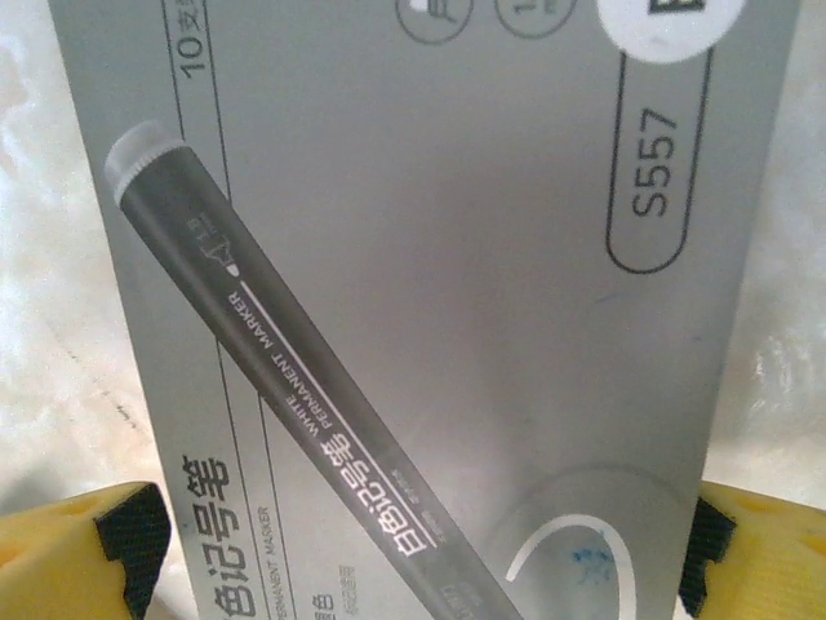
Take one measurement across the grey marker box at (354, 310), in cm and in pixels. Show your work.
Physical size ≈ 7.9 cm
Endpoints: (125, 310), (733, 310)
Size in pixels = 733 - 125 = 608 px
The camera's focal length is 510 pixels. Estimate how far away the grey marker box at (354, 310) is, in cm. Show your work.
Depth = focal length * physical size / size in pixels = 510 * 7.9 / 608 = 6.6 cm
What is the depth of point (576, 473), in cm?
7.0
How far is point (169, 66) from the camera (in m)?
0.058
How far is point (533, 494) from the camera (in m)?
0.072
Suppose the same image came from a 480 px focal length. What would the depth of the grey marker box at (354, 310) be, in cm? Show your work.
Depth = focal length * physical size / size in pixels = 480 * 7.9 / 608 = 6.2 cm
